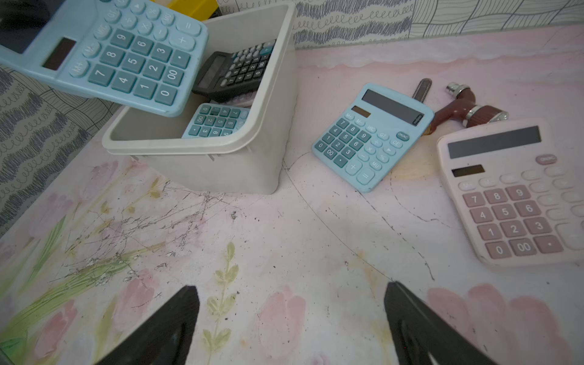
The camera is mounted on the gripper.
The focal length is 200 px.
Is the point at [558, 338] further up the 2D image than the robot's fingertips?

No.

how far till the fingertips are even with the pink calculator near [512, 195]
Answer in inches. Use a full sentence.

The remaining forward travel before the fingers are even with the pink calculator near [512, 195] is 5.2 inches.

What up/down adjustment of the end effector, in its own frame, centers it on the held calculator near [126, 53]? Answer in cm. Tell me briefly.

Move the gripper 10.0 centimetres up.

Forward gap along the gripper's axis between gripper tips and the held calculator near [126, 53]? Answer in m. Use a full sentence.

Counting only the direction the gripper points, the held calculator near [126, 53] is ahead of the jaw tips by 0.162 metres.

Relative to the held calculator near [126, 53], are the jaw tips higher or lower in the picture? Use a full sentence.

The jaw tips are lower in the picture.

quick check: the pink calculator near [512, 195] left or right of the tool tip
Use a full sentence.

Relative to the end effector, the pink calculator near [512, 195] falls on the right.

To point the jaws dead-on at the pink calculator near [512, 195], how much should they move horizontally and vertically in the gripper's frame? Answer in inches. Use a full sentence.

It's 9.6 inches right and 1.1 inches down in the gripper's frame.

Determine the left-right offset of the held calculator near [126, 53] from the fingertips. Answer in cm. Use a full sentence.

The left/right displacement of the held calculator near [126, 53] relative to the tool tip is 15.9 centimetres left.

